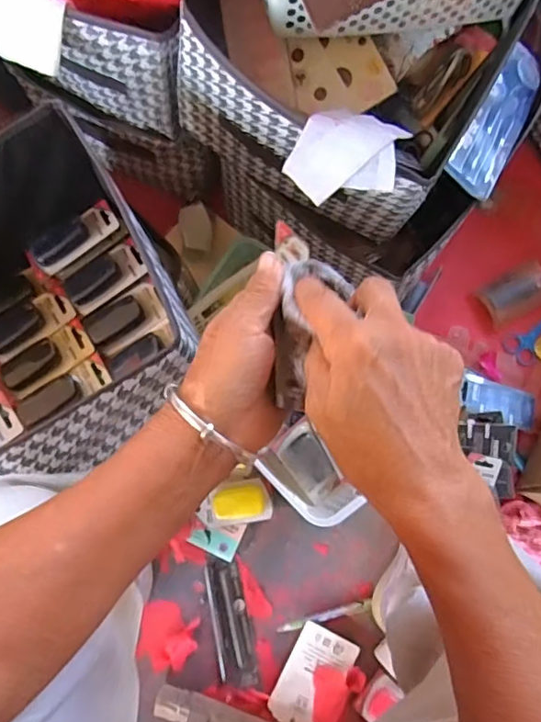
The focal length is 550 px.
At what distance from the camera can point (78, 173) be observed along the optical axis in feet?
1.956

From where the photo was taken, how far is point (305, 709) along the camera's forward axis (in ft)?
2.278

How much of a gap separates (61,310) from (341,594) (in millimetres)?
521

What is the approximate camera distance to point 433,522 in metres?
0.243

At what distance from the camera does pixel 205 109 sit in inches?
22.75

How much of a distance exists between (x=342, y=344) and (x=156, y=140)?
1.824 ft

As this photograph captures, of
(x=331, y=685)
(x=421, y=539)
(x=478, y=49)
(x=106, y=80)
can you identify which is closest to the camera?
(x=421, y=539)

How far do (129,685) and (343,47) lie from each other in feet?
2.001

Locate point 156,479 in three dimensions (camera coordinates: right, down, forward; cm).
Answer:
(-5.8, 6.0, 28.3)

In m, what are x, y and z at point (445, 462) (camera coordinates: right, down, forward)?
(0.080, 0.046, 0.252)

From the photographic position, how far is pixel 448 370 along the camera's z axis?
26.7 centimetres

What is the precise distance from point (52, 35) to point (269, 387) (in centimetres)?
47.1

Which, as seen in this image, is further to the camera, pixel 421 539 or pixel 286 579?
pixel 286 579

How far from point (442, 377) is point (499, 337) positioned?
57.2 cm

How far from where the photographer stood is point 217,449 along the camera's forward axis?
0.293m

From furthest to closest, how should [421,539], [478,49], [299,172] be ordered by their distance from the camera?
[478,49] → [299,172] → [421,539]

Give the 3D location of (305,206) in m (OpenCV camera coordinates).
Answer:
(0.040, -0.178, 0.631)

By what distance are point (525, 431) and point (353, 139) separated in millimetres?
485

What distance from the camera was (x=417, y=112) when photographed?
600mm

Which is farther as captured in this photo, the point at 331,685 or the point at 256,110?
the point at 331,685

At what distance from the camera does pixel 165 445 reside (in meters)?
0.284

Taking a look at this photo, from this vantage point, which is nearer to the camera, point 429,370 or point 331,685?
point 429,370

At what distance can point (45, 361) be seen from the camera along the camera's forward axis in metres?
0.602
